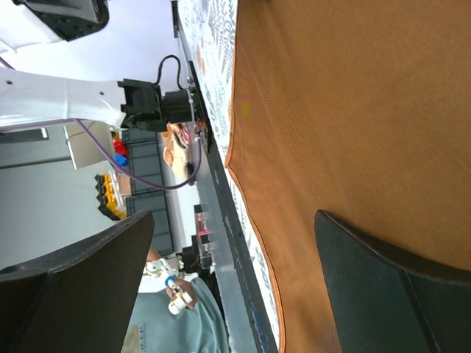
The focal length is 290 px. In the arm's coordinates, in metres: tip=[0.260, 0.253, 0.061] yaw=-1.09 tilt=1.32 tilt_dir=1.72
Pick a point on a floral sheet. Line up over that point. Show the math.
Floral sheet: at (208, 20)
Where the gripper would land: (314, 202)
Offset right in the picture ≈ -0.291 m
Offset up in the picture ≈ 0.075 m
Picture right, in the arm's axes = (cos(yaw), sin(yaw)) = (cos(-1.09), sin(-1.09)) = (0.462, -0.887)
Picture up, in the arm's axes = (-sin(yaw), cos(yaw)) = (0.887, 0.462)
Move = offset right * picture right + offset up * picture up = -0.291 * (0.462, -0.887) + 0.075 * (0.887, 0.462) = (-0.068, 0.293) m
Goal = tip + move = (0.260, 0.253) + (-0.068, 0.293) = (0.192, 0.546) m
Distance to move = sqrt((-0.068)^2 + 0.293^2) = 0.301 m
Lined up before the move (within 0.02 m)? 0.301 >= 0.02, so no
